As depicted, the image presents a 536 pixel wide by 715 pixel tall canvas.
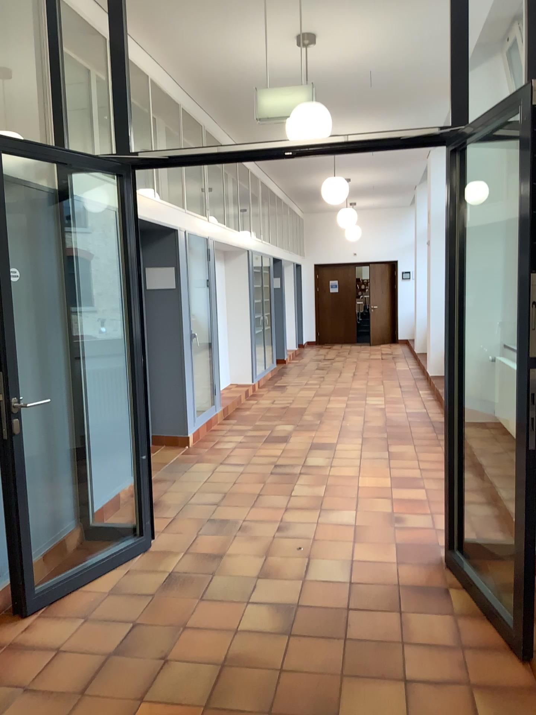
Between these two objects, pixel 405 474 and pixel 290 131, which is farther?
pixel 405 474

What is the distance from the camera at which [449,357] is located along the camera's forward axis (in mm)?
3201

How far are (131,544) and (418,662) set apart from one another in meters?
1.76

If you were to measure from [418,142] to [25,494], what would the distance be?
2.68 metres

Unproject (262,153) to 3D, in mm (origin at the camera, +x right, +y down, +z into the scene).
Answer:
(-25, -1125, 3414)

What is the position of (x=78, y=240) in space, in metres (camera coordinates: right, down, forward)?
(-1.19, -0.69, 3.75)

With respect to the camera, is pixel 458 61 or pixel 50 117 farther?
pixel 50 117

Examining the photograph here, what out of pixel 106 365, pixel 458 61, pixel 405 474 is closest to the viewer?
pixel 458 61

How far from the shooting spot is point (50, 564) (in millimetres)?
3314

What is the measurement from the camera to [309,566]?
326 centimetres

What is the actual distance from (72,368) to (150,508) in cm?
101

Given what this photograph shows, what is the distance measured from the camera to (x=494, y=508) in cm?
401

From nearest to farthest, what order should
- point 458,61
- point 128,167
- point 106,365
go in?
point 458,61, point 128,167, point 106,365

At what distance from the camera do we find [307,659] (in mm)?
2475

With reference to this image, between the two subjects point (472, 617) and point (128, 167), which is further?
point (128, 167)

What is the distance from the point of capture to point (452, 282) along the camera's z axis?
315 centimetres

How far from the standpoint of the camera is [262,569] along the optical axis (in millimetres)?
3246

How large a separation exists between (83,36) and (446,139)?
2.78 meters

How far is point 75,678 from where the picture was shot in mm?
2400

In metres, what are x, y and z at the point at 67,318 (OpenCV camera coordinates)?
(-1.22, -0.19, 3.63)

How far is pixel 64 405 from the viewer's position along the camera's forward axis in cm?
361

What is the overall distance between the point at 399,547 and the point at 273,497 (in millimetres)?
1150

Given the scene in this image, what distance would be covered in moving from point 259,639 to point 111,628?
0.70m
